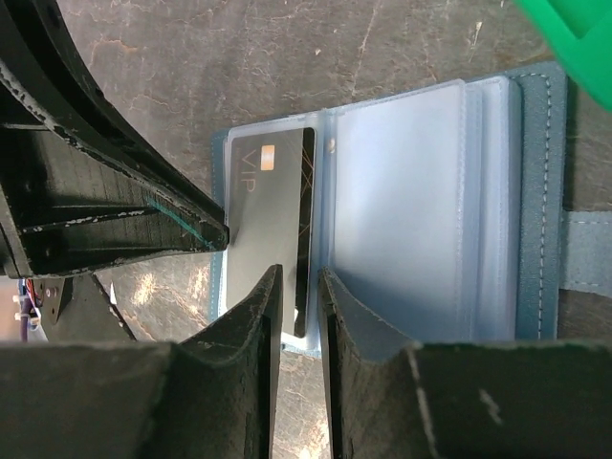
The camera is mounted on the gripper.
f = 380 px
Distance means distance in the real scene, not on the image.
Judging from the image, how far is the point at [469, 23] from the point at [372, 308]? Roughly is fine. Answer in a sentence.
The vector from the point at [469, 23] to the point at [372, 308] has a length of 4 in.
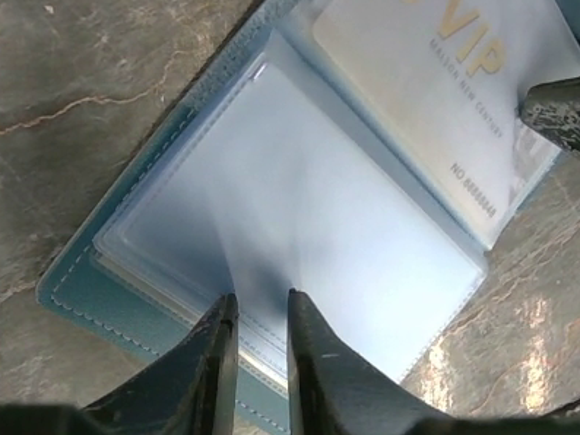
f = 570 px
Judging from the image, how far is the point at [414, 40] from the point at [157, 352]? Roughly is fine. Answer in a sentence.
The vector from the point at [414, 40] to the point at [157, 352] has a length of 4 in.
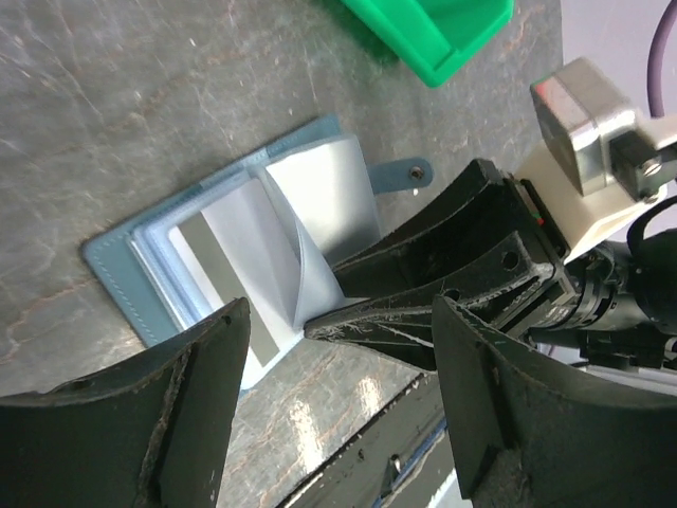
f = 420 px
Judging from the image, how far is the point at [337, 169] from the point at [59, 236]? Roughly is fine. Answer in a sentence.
The vector from the point at [337, 169] to the point at [59, 236] has a length of 6 in.
